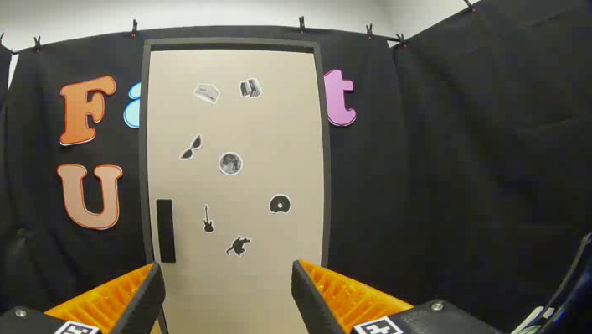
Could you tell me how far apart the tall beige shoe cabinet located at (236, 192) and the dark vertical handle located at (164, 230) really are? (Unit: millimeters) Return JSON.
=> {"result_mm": 119}
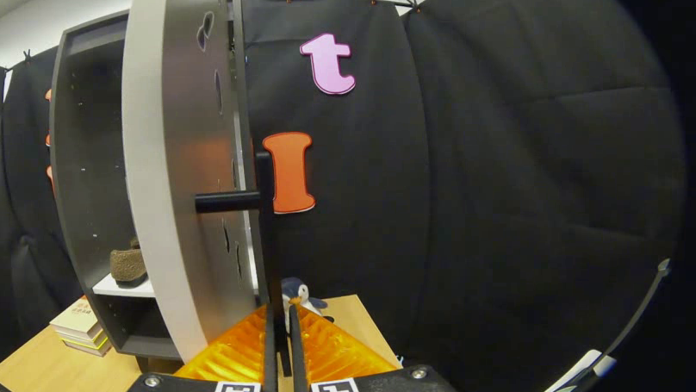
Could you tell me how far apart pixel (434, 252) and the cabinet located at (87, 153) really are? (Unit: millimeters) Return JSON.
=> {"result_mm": 1196}
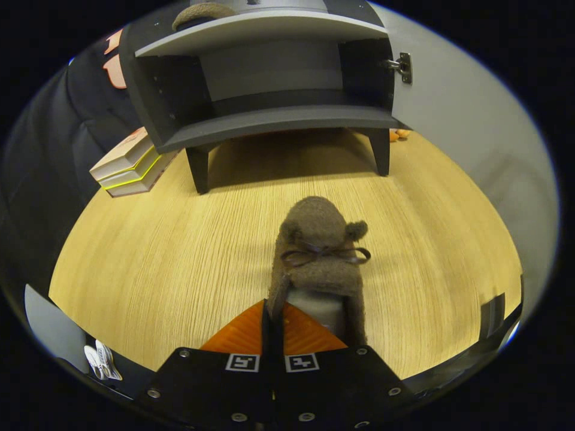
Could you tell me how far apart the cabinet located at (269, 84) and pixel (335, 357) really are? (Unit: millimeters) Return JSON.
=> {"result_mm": 556}
